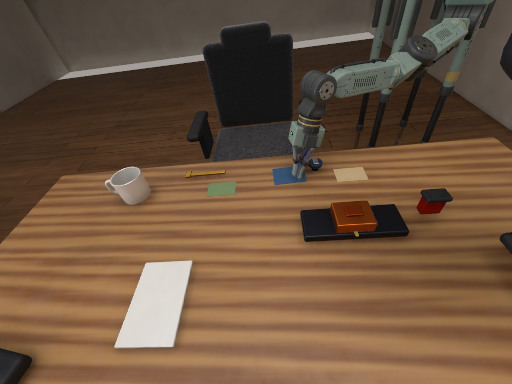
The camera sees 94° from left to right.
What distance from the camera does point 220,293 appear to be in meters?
0.52

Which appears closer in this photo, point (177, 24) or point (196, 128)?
point (196, 128)

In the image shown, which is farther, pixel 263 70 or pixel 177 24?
pixel 177 24

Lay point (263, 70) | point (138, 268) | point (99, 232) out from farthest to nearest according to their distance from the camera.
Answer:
1. point (263, 70)
2. point (99, 232)
3. point (138, 268)

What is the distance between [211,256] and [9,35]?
5.86 metres

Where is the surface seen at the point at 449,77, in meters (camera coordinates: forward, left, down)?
(1.087, -0.885, -0.523)

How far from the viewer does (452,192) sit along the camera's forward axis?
63.3 cm

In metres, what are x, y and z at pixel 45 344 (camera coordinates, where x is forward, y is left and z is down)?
(0.483, 0.428, 0.310)

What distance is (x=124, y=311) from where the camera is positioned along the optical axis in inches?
20.15

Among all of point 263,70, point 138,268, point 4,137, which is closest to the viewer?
point 138,268

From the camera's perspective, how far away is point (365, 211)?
561 mm

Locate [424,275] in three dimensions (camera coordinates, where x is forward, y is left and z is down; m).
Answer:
(0.490, -0.347, 0.172)

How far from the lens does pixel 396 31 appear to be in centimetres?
96.5

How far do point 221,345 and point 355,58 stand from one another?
13.724ft

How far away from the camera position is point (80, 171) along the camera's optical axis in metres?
2.28

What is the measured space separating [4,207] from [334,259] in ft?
9.04

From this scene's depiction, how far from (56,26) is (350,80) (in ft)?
20.59

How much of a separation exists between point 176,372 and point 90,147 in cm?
285.6

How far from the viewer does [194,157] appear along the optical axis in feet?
7.27

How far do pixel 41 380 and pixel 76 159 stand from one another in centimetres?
257.4

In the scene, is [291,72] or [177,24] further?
[177,24]

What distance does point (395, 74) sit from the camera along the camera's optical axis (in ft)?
2.10

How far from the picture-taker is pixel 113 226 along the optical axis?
27.34 inches
